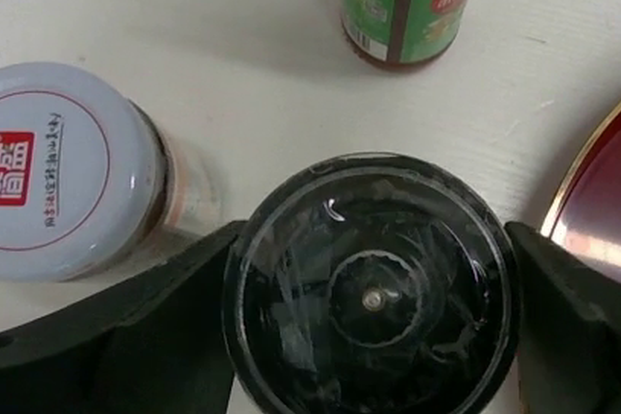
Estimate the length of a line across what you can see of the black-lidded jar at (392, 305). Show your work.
Actual size: about 5.9 cm
Opposite edges: (224, 305), (519, 305)
Size in the image = 519 - 224 = 295 px
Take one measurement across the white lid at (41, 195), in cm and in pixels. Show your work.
Actual size: about 6.0 cm
Opposite edges: (41, 63), (41, 279)
Size in the image = 279 - 63 = 216 px
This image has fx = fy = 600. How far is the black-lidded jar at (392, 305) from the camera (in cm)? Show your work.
Depth = focal length * actual size / size in the image = 600 * 5.9 / 295 = 12.0 cm
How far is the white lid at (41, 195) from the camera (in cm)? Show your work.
Depth = focal length * actual size / size in the image = 600 * 6.0 / 216 = 16.7 cm
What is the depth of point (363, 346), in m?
0.12
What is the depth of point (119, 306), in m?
0.09
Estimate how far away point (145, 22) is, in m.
0.27
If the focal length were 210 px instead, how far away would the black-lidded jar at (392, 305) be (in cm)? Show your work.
Depth = focal length * actual size / size in the image = 210 * 5.9 / 295 = 4.2 cm
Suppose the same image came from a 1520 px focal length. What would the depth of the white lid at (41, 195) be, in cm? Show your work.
Depth = focal length * actual size / size in the image = 1520 * 6.0 / 216 = 42.2 cm
